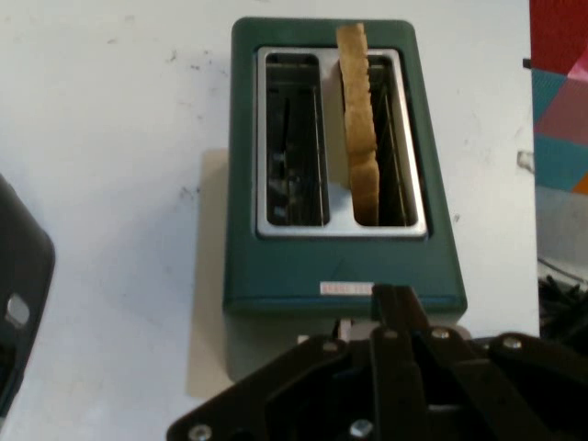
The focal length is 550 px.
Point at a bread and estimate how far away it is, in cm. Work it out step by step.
Pixel: (360, 133)
Opposite edges: (345, 126), (372, 124)
Span in the image = sqrt((372 - 345)^2 + (126 - 124)^2) = 27 px
Physical span ≈ 1.4 cm
Depth = focal length * physical span / span in the image = 550 * 1.4 / 27 = 28.5 cm
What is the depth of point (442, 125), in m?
0.541
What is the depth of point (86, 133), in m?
0.507
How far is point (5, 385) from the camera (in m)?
0.371
